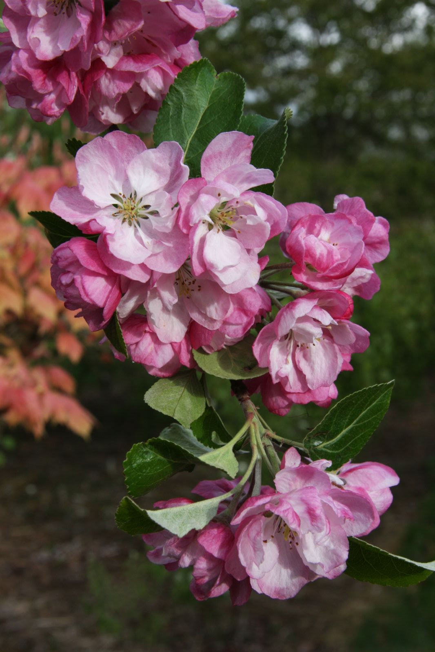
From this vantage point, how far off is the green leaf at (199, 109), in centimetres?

31.7cm.

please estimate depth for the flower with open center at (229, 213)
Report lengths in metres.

0.292m.

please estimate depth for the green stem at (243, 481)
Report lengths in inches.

11.9in.

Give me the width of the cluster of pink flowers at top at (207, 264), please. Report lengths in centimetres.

10.2cm.

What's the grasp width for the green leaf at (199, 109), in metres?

0.026m.

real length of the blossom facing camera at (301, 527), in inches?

2.2in.

